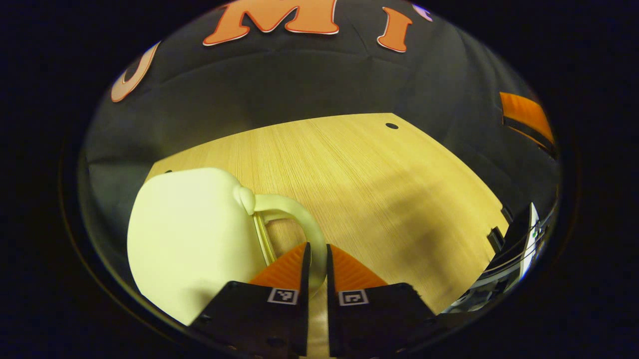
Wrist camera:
Assess if the spot at <272, 126> is at a larger distance from the camera than the desk @ <359, 169>. Answer: Yes.
which one closer to camera, the spot at <216, 133> or the spot at <447, 217>? Answer: The spot at <447, 217> is closer.
depth from camera for the spot at <448, 182> Answer: Somewhere near 36.6cm.
camera to the spot at <298, 285> distance pls Answer: Somewhere near 7.7cm.
Give me the range from the camera to the spot at <254, 156>. Answer: About 45.0cm from the camera.
What depth would a depth sensor at the camera report for the spot at <438, 185>? Answer: About 36.0cm from the camera.
